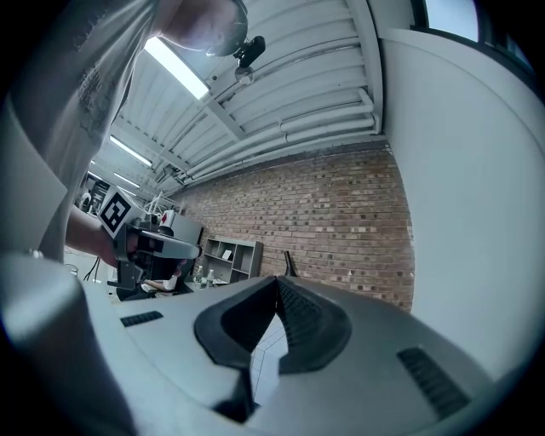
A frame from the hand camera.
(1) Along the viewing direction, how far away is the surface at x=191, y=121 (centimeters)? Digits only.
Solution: 173.7
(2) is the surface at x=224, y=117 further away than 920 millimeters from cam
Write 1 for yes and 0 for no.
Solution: 1
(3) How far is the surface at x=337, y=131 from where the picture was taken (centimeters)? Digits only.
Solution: 127.3
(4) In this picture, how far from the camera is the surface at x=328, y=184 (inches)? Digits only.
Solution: 50.8
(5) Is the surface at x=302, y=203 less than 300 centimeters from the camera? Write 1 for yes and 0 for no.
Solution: 1
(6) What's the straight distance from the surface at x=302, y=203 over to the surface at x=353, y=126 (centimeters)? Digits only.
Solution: 100.0
